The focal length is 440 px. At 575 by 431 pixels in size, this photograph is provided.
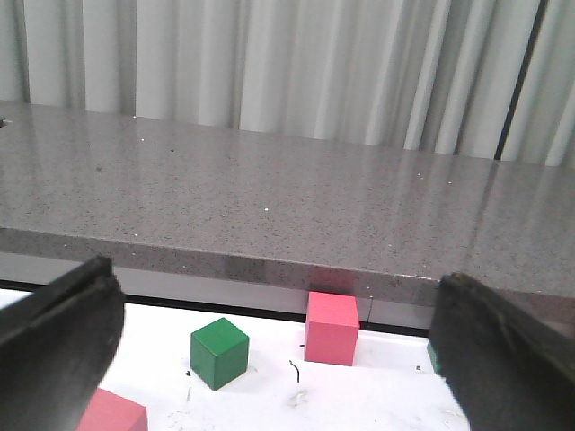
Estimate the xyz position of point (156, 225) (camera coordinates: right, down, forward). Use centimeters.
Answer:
(-18.5, 4.3, 62.2)

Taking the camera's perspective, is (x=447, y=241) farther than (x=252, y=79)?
No

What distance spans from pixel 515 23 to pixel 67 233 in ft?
3.42

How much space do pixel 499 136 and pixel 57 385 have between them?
1.23 m

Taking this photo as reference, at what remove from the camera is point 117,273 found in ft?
1.96

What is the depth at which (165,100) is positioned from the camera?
114.6cm

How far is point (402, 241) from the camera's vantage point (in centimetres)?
65.8

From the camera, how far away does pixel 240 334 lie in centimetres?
50.2

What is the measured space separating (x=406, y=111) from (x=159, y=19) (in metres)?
0.65

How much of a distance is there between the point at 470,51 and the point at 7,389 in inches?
46.28

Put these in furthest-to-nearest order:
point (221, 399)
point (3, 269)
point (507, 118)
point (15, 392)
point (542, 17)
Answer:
1. point (507, 118)
2. point (542, 17)
3. point (3, 269)
4. point (221, 399)
5. point (15, 392)

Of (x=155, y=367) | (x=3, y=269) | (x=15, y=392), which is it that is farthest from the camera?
(x=3, y=269)

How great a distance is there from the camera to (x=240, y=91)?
1164 millimetres

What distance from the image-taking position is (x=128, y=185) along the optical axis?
73.9 centimetres

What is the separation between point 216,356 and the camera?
469 mm

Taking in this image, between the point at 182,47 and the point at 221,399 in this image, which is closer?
the point at 221,399

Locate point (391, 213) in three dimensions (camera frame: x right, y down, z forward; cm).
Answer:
(17.5, 3.0, 74.8)

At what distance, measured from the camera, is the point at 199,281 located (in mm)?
599

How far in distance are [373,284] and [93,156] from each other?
58.5 centimetres

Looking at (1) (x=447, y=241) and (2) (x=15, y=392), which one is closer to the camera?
(2) (x=15, y=392)

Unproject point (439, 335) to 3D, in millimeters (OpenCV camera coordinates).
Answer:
(32, 29, 93)

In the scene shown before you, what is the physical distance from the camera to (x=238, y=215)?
676 millimetres

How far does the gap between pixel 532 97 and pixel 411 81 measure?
29.8 cm
